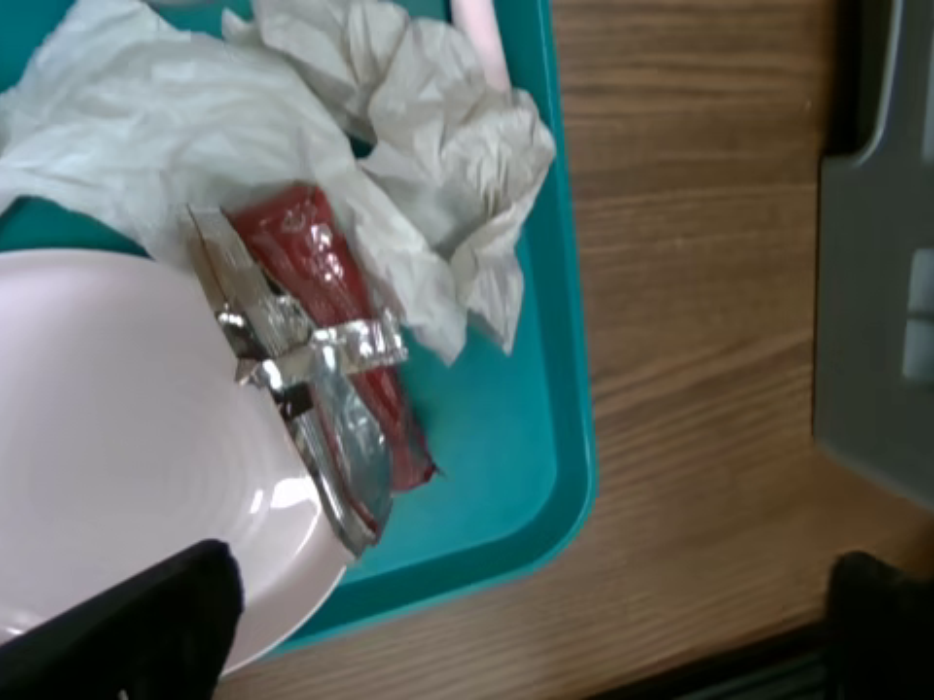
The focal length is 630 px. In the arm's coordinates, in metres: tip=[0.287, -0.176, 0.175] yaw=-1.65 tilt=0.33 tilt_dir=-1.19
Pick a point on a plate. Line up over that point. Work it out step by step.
Plate: at (102, 455)
Where the gripper would land: (415, 331)
Gap right in the image ≈ -0.117 m
Gap up in the image ≈ -0.052 m
Image right, in the arm's axes = (cos(yaw), sin(yaw)) = (cos(-1.65), sin(-1.65)) = (-0.079, -0.997)
Image up, in the arm's axes = (-sin(yaw), cos(yaw)) = (0.997, -0.079)
Move = gap right * image right + gap up * image up = -0.117 * (-0.079, -0.997) + (-0.052) * (0.997, -0.079) = (-0.043, 0.121) m
New position = tip + move = (0.287, -0.176) + (-0.043, 0.121) = (0.244, -0.055) m
Length of the move = sqrt((-0.043)^2 + 0.121^2) = 0.128 m
Lined up already (within 0.02 m)? 0.128 >= 0.02, so no
